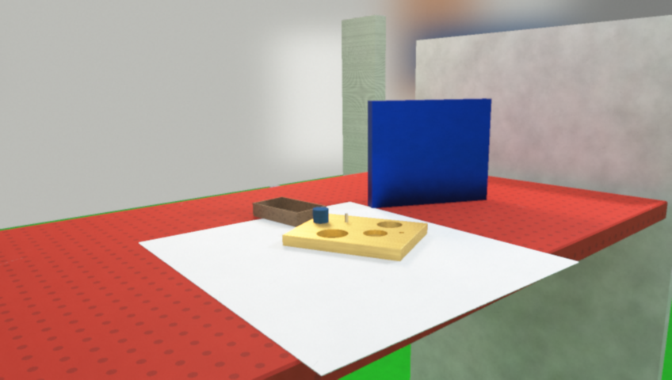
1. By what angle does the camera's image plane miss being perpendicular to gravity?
78 degrees
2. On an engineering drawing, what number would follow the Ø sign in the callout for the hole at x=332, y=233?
3.7 cm
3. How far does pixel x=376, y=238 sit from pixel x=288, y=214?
15.3 cm
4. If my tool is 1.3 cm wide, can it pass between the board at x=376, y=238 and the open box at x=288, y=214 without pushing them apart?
no
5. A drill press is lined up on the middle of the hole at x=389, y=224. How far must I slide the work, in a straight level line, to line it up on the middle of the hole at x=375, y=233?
4.1 cm
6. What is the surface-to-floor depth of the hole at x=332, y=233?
1.0 cm
